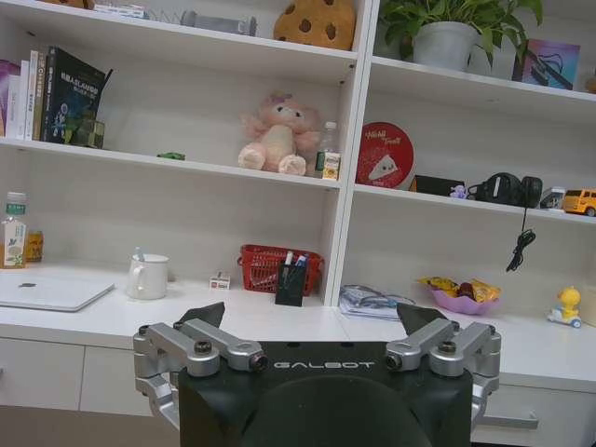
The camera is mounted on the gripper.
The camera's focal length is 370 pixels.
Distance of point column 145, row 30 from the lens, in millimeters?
945
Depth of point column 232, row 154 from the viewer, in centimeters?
119.9
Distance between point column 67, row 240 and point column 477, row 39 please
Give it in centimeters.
141.4
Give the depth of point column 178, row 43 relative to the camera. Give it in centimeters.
100.1
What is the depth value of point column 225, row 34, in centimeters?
93.6
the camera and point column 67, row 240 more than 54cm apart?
Yes
